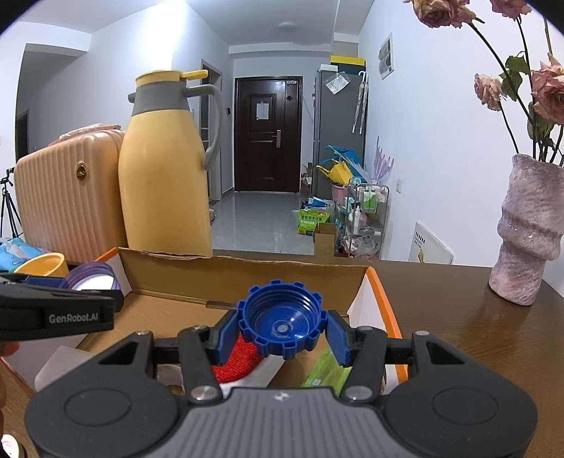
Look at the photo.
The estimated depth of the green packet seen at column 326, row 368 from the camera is 0.199 metres.
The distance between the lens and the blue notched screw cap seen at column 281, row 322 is 0.147 metres.
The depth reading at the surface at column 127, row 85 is 2.012 metres.
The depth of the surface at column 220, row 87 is 3.410 metres.
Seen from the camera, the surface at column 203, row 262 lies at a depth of 0.298 metres.
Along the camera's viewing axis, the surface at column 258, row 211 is 3.572 metres out.
